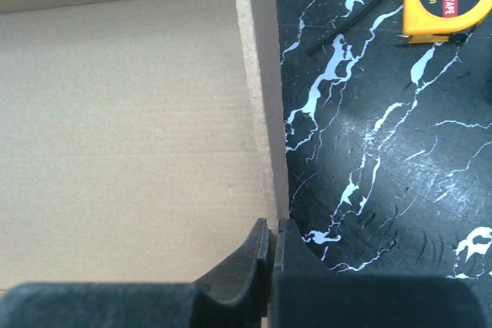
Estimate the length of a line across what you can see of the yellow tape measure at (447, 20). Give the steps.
Real size ≈ 4.6 cm
Edge pixels: (402, 20), (480, 20)
Size in the image = 480 − 402 = 78 px
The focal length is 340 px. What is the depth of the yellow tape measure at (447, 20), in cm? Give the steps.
Depth = focal length × real size / size in the image = 340 × 4.6 / 78 = 20.1 cm
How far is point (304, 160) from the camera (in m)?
0.251
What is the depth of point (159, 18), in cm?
16.9
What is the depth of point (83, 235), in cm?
21.6
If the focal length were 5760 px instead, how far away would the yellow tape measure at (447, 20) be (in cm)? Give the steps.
Depth = focal length × real size / size in the image = 5760 × 4.6 / 78 = 339.7 cm
